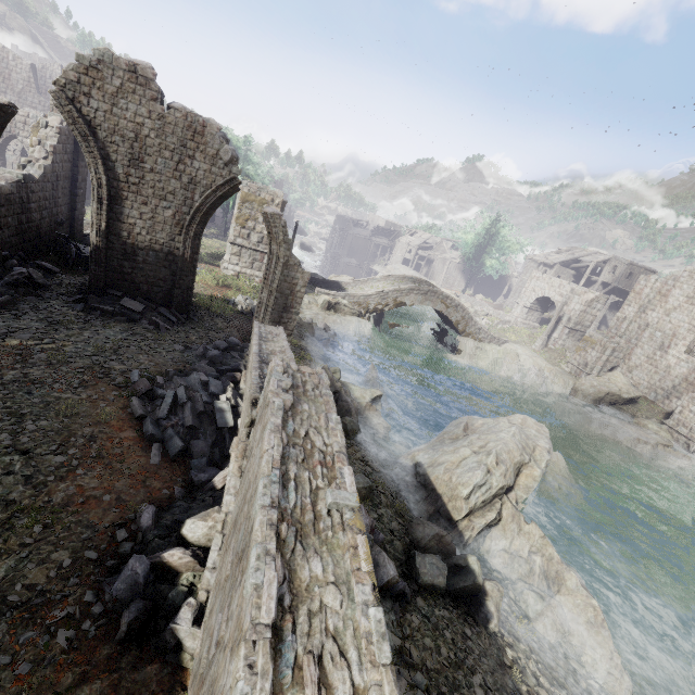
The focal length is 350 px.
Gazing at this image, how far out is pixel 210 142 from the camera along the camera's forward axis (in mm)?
11477

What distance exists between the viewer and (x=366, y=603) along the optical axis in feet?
7.39

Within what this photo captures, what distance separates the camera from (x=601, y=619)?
7809 millimetres

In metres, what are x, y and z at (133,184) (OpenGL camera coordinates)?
(-7.06, 5.38, -11.44)

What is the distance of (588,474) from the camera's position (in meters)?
18.0

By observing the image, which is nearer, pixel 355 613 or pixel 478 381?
pixel 355 613

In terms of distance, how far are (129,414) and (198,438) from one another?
1.58 meters

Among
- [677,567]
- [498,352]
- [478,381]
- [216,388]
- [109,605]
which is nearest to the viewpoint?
[109,605]

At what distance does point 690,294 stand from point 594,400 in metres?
10.4

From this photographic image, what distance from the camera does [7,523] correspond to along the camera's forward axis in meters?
4.62

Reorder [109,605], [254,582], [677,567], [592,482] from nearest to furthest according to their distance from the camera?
[254,582] → [109,605] → [677,567] → [592,482]

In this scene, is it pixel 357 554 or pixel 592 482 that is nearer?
pixel 357 554

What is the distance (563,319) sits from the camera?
3406 cm

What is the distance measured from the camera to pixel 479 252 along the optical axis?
53188mm

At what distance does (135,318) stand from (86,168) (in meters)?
13.5

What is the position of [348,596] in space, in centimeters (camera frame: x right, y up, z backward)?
(0, -165, -230)

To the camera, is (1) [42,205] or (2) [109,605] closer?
(2) [109,605]

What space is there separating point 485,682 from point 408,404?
44.2 ft

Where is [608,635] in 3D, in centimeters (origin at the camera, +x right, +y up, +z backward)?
(575, -635, -766)

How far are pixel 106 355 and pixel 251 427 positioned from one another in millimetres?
6646

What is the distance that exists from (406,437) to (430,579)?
24.4ft

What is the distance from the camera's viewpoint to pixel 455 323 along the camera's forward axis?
3181 cm

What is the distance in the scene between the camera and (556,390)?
2714cm
